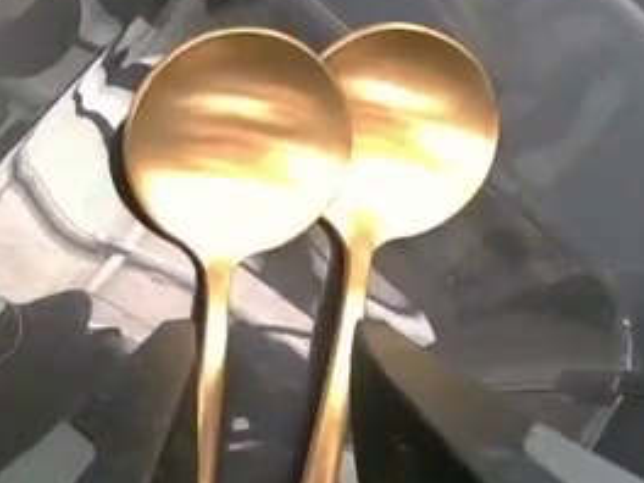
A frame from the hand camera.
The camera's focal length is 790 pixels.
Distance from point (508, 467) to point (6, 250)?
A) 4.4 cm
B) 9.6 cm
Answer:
B)
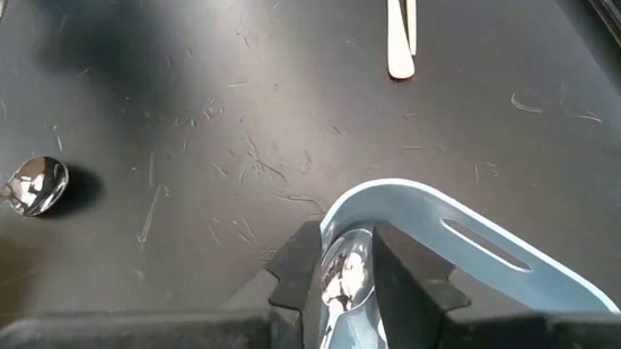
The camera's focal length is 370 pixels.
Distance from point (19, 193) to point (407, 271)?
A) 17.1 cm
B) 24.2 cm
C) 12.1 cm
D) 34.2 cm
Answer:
B)
